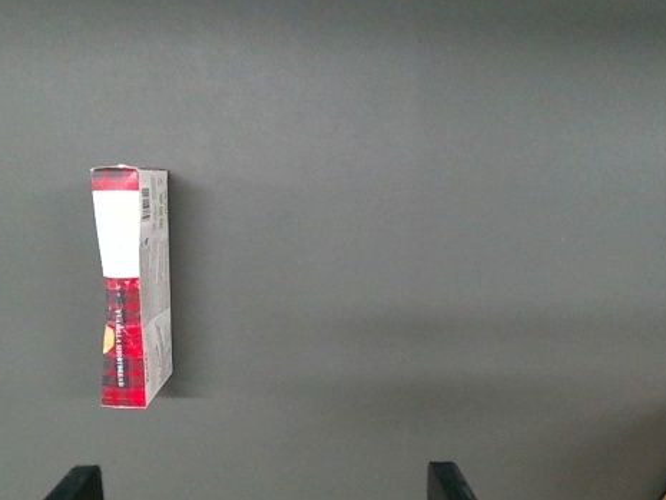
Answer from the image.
**Is the gap between the camera and the red-and-white carton smaller than 8.3 inches?**
No

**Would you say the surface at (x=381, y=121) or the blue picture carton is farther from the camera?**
Can't see any blue picture carton

